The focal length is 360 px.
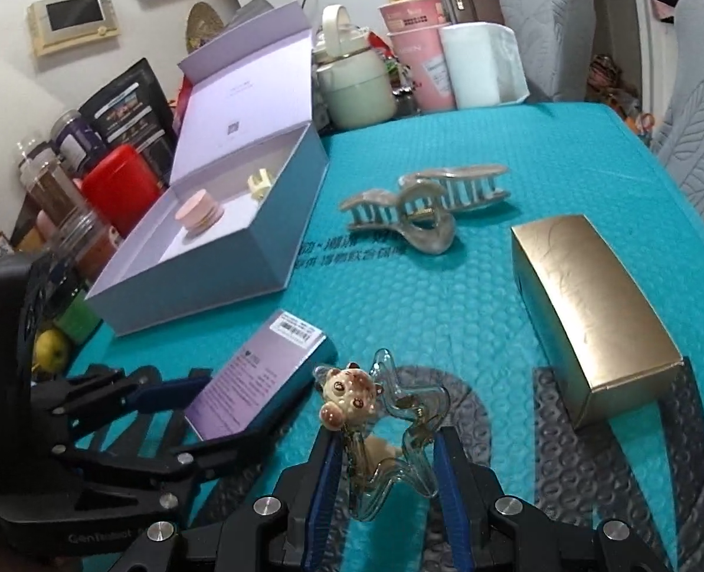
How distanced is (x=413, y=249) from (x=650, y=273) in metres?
0.156

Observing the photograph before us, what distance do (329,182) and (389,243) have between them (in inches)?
5.87

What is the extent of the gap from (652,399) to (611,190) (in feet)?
0.587

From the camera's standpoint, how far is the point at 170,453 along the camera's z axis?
0.128 meters

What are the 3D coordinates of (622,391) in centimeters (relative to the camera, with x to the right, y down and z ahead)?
(9.8, 3.5, 10.1)

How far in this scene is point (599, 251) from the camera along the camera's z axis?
0.142m

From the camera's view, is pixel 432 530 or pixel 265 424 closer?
pixel 432 530

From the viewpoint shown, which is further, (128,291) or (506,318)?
(128,291)

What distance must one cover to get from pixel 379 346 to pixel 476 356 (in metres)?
0.054

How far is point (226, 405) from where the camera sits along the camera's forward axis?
0.183m

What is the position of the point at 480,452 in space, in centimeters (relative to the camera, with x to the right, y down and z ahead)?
(5.4, 6.9, 13.4)

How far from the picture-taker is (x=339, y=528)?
13.0cm

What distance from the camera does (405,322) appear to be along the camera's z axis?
201mm

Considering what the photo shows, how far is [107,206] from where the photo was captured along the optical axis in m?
0.413

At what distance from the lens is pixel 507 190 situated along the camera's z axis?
24.5 cm

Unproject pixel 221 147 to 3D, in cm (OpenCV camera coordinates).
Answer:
(-17.1, -18.3, 43.1)

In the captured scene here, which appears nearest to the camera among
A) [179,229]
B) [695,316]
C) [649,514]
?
[649,514]

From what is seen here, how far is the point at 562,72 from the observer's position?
1.446 ft

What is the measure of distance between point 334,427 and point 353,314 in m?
0.120

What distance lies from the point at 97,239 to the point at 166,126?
22.7 centimetres

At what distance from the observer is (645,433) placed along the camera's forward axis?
106mm

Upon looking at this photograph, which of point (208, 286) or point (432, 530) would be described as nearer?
point (432, 530)

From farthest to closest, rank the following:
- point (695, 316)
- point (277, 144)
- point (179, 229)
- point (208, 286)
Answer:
point (179, 229) > point (277, 144) > point (208, 286) > point (695, 316)
